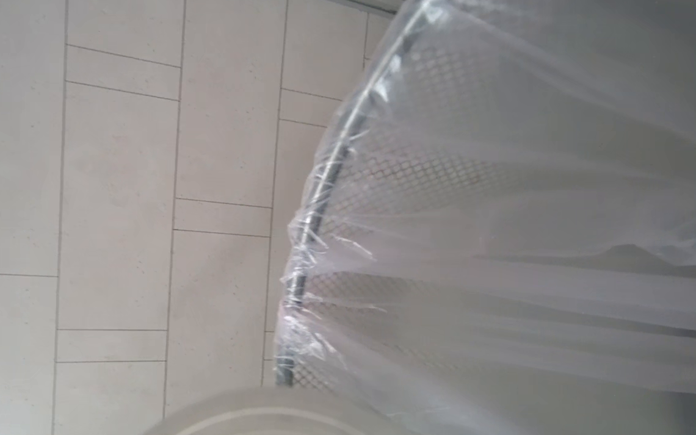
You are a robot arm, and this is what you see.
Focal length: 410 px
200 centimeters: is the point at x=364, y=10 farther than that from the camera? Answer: No
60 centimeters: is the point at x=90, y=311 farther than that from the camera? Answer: No
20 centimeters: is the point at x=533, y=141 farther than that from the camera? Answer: No
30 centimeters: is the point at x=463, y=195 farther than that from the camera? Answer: No
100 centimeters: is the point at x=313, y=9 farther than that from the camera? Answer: No
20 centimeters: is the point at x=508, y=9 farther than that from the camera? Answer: No
